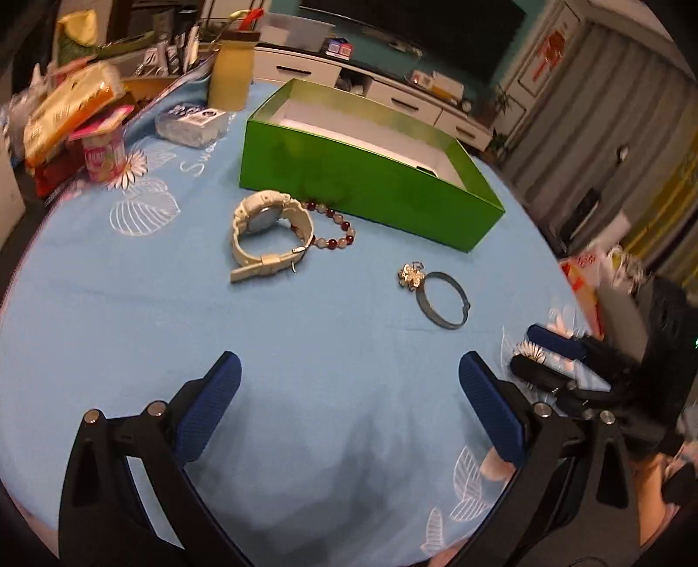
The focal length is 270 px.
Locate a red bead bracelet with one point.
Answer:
(336, 227)

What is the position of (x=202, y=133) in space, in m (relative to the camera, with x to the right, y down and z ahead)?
(-0.169, -0.165, 0.243)

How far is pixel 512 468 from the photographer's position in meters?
0.154

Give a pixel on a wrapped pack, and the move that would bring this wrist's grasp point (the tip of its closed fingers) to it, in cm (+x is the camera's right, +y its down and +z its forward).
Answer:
(192, 124), offset (-17.9, -20.8, 10.1)

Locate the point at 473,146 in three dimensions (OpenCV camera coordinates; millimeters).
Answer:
(1119, -1172, 2029)

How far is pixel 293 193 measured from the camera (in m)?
0.245

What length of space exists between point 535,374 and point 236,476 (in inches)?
7.51

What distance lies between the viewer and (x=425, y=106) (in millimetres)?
1661

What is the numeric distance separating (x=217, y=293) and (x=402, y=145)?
36.4 centimetres

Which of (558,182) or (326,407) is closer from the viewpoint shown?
(326,407)

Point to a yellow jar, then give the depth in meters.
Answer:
(231, 81), 0.294 meters

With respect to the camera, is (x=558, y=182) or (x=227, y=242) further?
(x=558, y=182)

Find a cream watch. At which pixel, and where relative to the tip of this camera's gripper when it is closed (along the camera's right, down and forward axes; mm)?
(266, 231), offset (-69, -72, 85)

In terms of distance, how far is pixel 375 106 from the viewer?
1.125 ft

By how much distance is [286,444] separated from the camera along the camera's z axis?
128 mm

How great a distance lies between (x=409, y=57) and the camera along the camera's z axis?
5.075 ft

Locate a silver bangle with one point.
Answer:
(443, 301)

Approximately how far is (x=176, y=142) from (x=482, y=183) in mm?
386

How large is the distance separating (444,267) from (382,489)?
0.218 meters

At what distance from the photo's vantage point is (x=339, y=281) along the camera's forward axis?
211 millimetres

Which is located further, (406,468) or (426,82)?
(426,82)

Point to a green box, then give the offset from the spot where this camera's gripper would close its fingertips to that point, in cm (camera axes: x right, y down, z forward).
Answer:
(371, 179), offset (2.1, -12.3, 10.1)

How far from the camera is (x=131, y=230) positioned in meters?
0.165
